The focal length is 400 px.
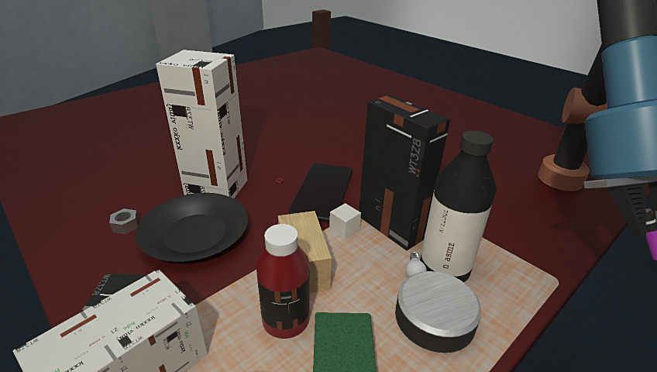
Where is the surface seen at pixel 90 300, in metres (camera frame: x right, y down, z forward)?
(-0.265, 0.127, 0.449)

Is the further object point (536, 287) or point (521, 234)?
point (521, 234)

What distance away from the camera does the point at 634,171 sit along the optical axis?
323mm

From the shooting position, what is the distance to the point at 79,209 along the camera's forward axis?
58.5 cm

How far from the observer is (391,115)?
464mm

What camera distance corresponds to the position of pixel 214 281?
47.7 cm

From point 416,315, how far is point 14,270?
1945 mm

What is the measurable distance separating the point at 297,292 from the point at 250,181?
1.012 feet

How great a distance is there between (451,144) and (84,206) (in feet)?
2.078

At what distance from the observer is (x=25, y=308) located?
155.1cm

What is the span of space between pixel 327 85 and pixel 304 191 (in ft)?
1.607

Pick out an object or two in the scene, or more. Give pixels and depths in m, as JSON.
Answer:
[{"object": "phone", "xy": [321, 191], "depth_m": 0.624}, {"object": "battery", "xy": [651, 232], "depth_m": 0.344}, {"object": "bottle", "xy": [283, 283], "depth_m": 0.369}]

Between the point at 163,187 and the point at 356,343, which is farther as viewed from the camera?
the point at 163,187

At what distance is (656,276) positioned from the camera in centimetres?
177.0

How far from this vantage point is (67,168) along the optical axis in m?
0.676

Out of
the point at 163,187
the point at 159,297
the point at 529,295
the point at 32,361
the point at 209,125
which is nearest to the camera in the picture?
the point at 32,361

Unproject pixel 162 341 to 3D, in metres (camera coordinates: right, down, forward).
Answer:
(-0.141, 0.132, 0.344)

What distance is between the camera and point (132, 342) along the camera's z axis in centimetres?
32.5
